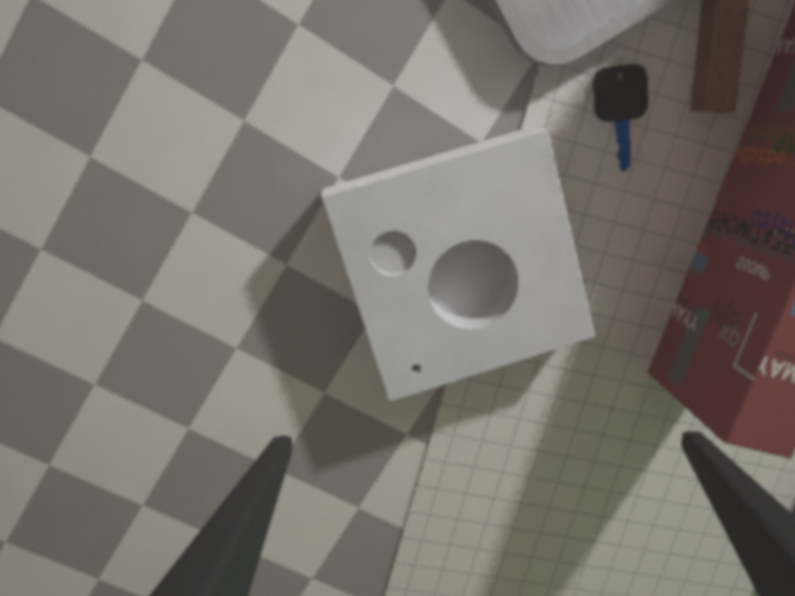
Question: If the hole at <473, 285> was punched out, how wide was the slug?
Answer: 4.4 cm

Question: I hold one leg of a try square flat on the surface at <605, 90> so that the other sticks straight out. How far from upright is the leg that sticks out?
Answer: 1 deg

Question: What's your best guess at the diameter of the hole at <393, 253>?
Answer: 2.1 cm

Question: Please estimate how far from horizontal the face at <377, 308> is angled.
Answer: 0 deg

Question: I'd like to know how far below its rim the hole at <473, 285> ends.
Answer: 1.8 cm

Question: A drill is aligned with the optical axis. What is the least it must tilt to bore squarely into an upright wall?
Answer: 72 deg

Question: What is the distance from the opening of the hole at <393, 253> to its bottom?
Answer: 0.4 cm

